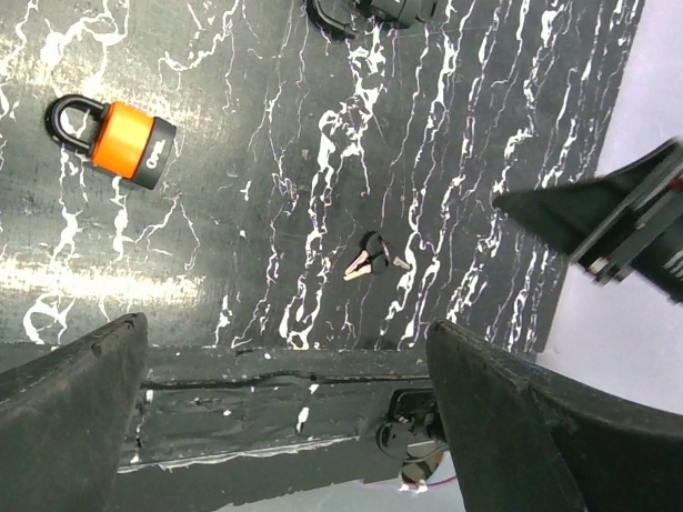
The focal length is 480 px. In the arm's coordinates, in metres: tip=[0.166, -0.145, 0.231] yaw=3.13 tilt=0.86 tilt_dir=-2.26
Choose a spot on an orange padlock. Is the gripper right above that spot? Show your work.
Orange padlock: pixel (121, 131)
Going straight down, the gripper lands at: (95, 231)
Error right in the image: about 0.016 m
Error up in the image: about 0.065 m
Image right, in the arm's axes = (cos(yaw), sin(yaw)) = (cos(3.13), sin(3.13)) = (-1.000, 0.012)
Image up, in the arm's axes = (-sin(yaw), cos(yaw)) = (-0.012, -1.000)
Move = error right * image right + error up * image up = 0.016 * (-1.000, 0.012) + 0.065 * (-0.012, -1.000) = (-0.017, -0.065) m
Goal = tip + move = (0.166, -0.145) + (-0.017, -0.065) = (0.149, -0.210) m
Distance to move = sqrt((-0.017)^2 + (-0.065)^2) = 0.067 m
Lined up (within 0.02 m)? 0.067 >= 0.02, so no
